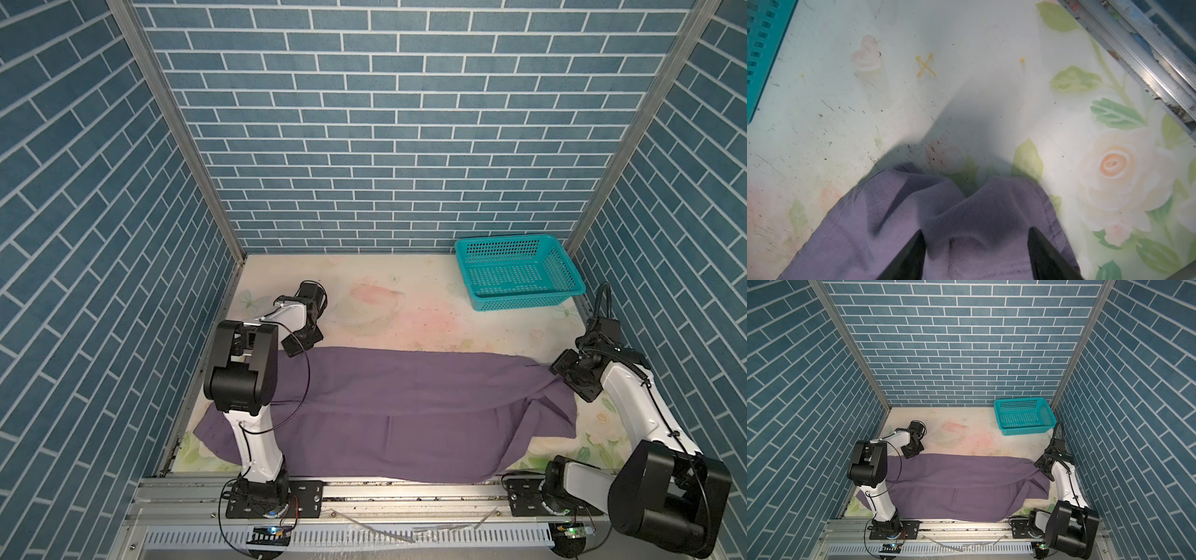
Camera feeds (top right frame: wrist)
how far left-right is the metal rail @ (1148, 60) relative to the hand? Right: 7.5 inches
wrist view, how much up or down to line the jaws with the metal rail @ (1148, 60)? Up: 3.4 inches
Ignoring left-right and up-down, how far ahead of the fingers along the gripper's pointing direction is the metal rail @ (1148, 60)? 5.1 inches
